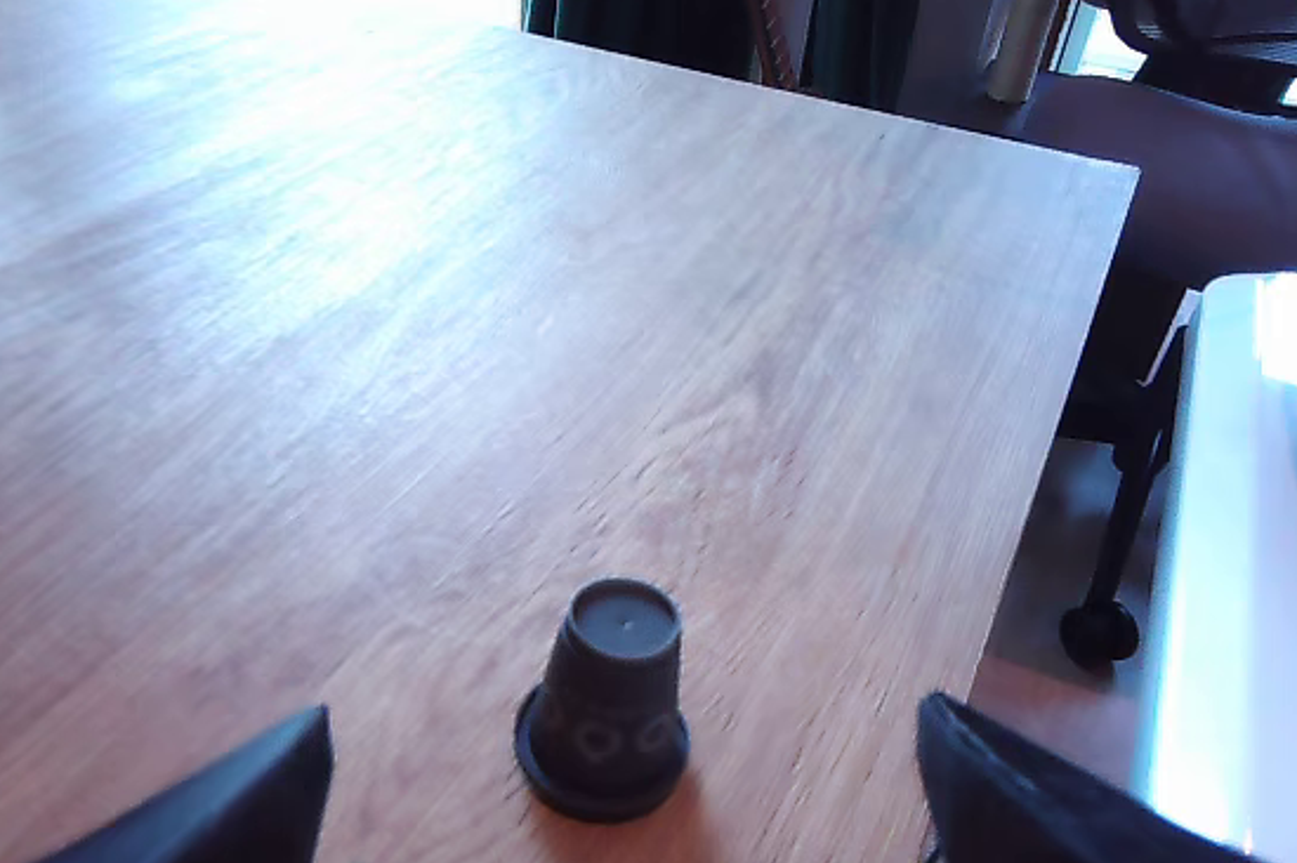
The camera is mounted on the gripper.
Give a pixel on an office chair, and its distance along the optical axis in inches. column 1182, row 135, 42.1 inches
Give a pixel on a capsule, and its distance along the optical axis in inches. column 607, row 696, 7.8 inches
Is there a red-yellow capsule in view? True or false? False
